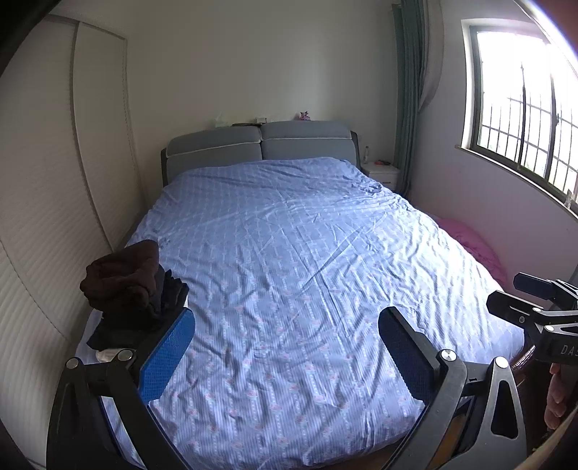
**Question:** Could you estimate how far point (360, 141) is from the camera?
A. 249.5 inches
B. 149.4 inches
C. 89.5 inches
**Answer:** C

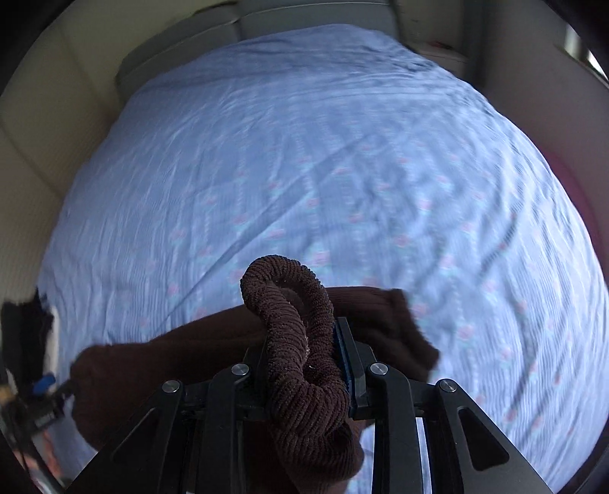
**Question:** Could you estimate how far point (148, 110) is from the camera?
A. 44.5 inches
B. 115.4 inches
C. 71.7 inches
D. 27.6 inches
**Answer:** D

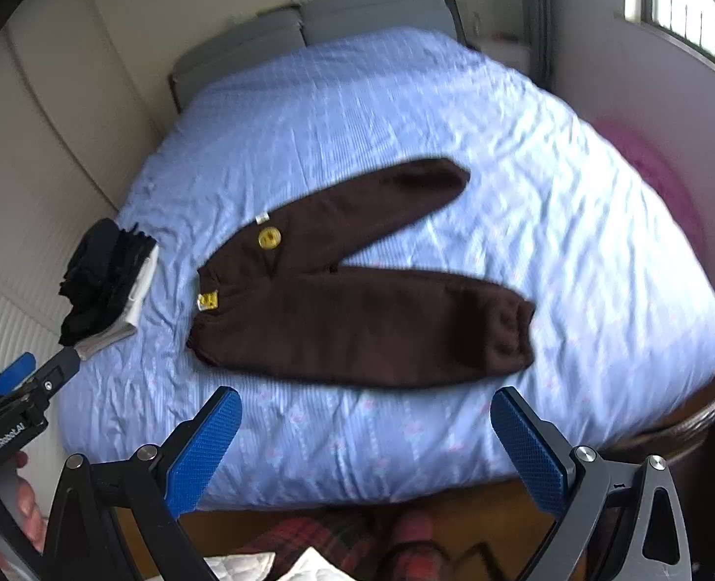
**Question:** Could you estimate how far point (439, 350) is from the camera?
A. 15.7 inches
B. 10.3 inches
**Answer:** A

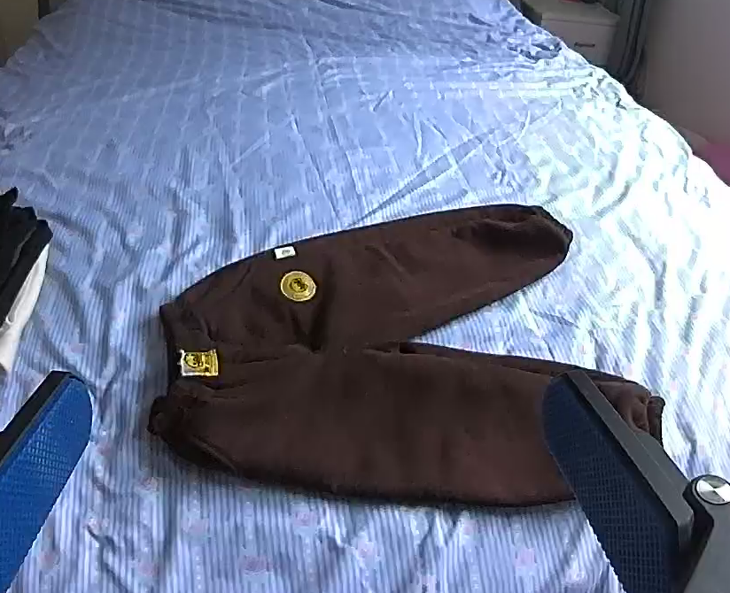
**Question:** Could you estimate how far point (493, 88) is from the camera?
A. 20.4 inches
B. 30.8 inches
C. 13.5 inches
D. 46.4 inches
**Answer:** D

